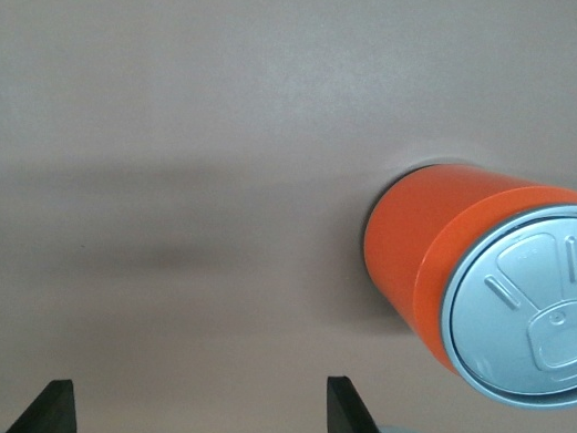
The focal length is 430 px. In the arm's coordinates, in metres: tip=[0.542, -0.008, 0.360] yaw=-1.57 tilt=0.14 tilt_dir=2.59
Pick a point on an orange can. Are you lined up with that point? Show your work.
Orange can: at (474, 258)
Where the gripper would land: (239, 207)
Error right in the picture ≈ 0.181 m
Error up in the picture ≈ -0.001 m
Picture right, in the arm's axes = (cos(yaw), sin(yaw)) = (cos(-1.57), sin(-1.57)) = (0.001, -1.000)
Picture up, in the arm's axes = (-sin(yaw), cos(yaw)) = (1.000, 0.001)
Move = error right × picture right + error up × picture up = 0.181 × (0.001, -1.000) + (-0.001) × (1.000, 0.001) = (-0.001, -0.181) m
Target = tip + move = (0.542, -0.008) + (-0.001, -0.181) = (0.541, -0.189) m
Distance to move = √((-0.001)² + (-0.181)²) = 0.181 m
Lined up (within 0.02 m)? 0.181 ≥ 0.02, so no
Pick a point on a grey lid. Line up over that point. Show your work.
Grey lid: at (511, 313)
Where the gripper would land: (239, 207)
Error right in the picture ≈ 0.212 m
Error up in the picture ≈ -0.044 m
Picture right, in the arm's axes = (cos(yaw), sin(yaw)) = (cos(-1.57), sin(-1.57)) = (0.001, -1.000)
Picture up, in the arm's axes = (-sin(yaw), cos(yaw)) = (1.000, 0.001)
Move = error right × picture right + error up × picture up = 0.212 × (0.001, -1.000) + (-0.044) × (1.000, 0.001) = (-0.044, -0.212) m
Target = tip + move = (0.542, -0.008) + (-0.044, -0.212) = (0.498, -0.220) m
Distance to move = √((-0.044)² + (-0.212)²) = 0.217 m
Lined up before the move (within 0.02 m)? 0.217 ≥ 0.02, so no
